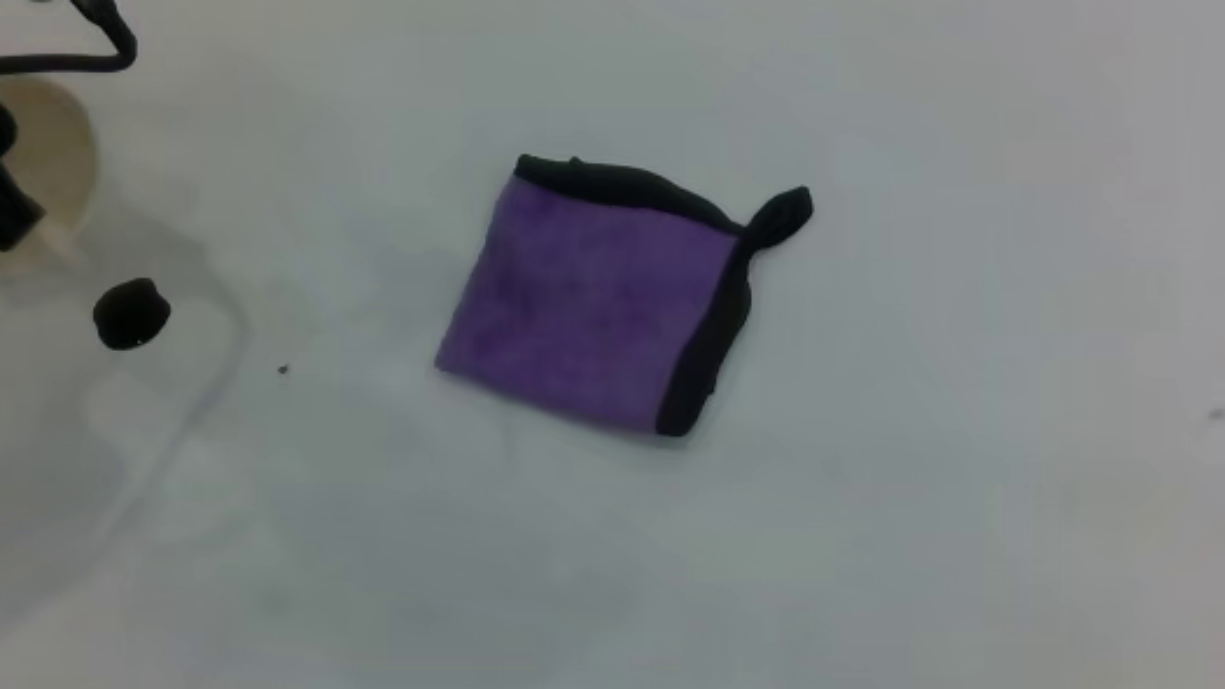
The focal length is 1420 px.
How wide should I open the fingers to get around the stain seen at (129,316) in mm? Reply in plain English.
Answer: The true width of the stain seen at (129,316) is 29 millimetres.
What's the z-distance of the stain seen at (129,316) from the camera in mm? Reply in plain English.
Answer: The picture puts the stain seen at (129,316) at a depth of 609 millimetres.
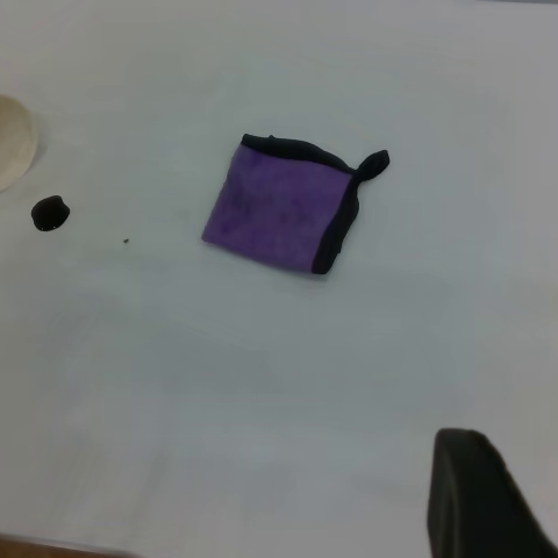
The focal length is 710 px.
What's the z-distance of the stain seen at (49,214) from the camera in mm? Reply in plain English.
Answer: The picture puts the stain seen at (49,214) at a depth of 610 millimetres.
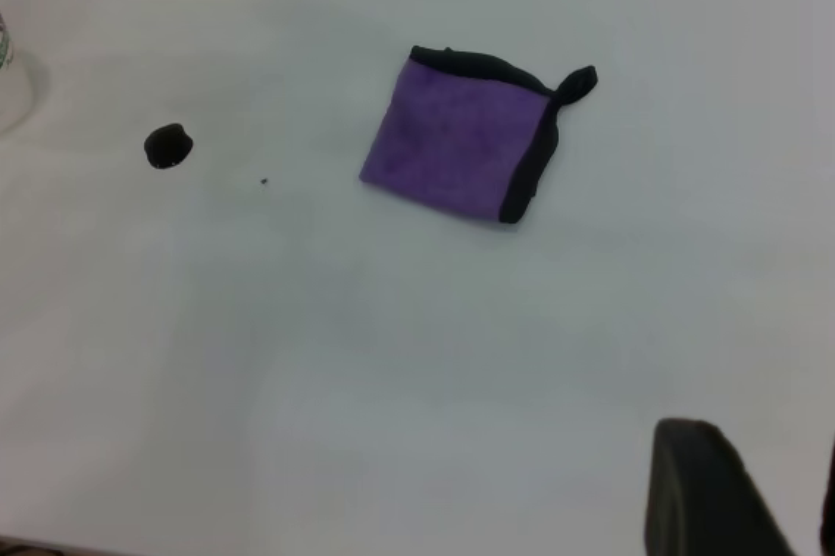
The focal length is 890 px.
What's the z-distance of the stain seen at (166,147) from the camera in mm? Reply in plain English.
Answer: The picture puts the stain seen at (166,147) at a depth of 610 millimetres.
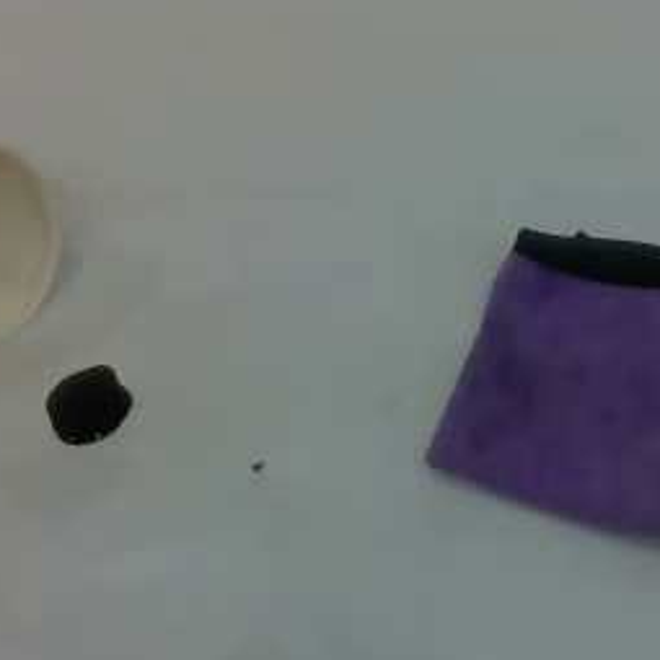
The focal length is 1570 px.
What's the z-distance of the stain seen at (86,407) from the camera in mm? Reply in plain English.
Answer: The picture puts the stain seen at (86,407) at a depth of 610 millimetres.
